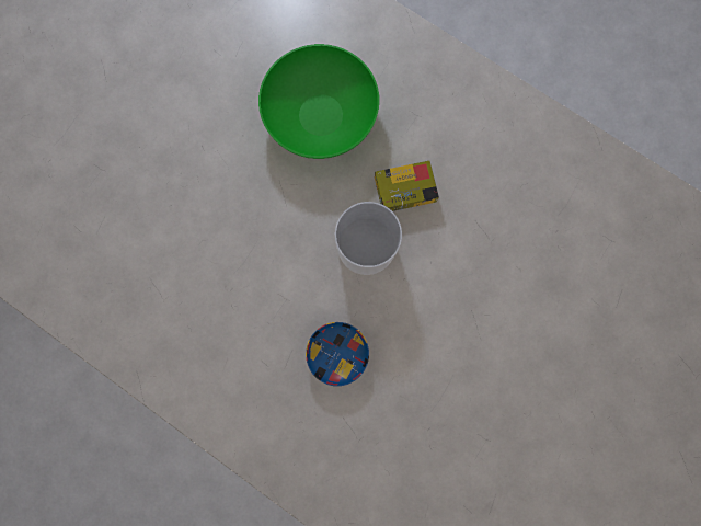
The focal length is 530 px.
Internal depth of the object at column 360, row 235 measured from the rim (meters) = 0.089
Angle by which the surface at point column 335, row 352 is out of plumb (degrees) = 90
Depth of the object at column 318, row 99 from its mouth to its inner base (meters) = 0.055
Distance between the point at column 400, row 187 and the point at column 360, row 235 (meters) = 0.098
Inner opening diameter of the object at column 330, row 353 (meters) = 0.093
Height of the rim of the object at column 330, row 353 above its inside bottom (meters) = 0.023
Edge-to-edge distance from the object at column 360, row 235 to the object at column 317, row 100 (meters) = 0.093
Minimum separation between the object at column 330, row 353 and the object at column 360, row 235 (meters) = 0.081
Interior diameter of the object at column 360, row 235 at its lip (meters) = 0.092
